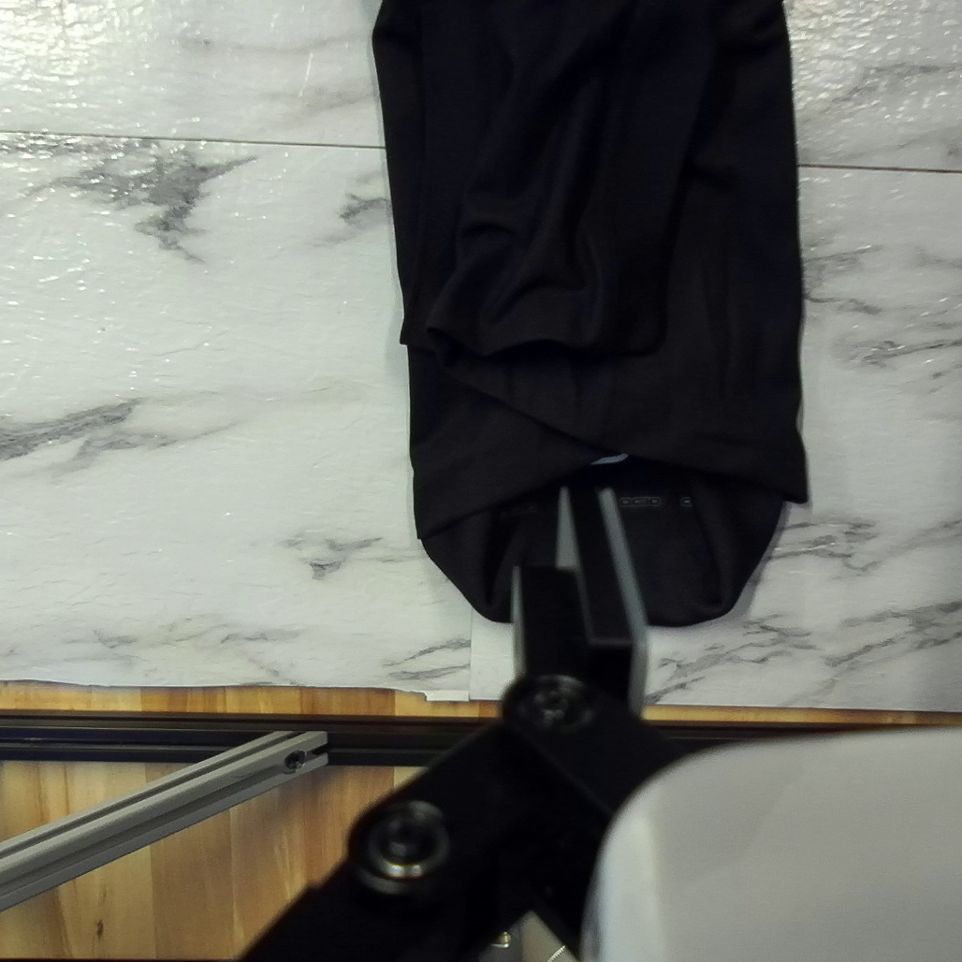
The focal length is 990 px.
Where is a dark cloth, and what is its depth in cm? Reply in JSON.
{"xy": [587, 113], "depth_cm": 41.4}
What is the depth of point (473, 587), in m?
0.474
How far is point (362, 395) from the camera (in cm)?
48.2
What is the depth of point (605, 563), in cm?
12.5
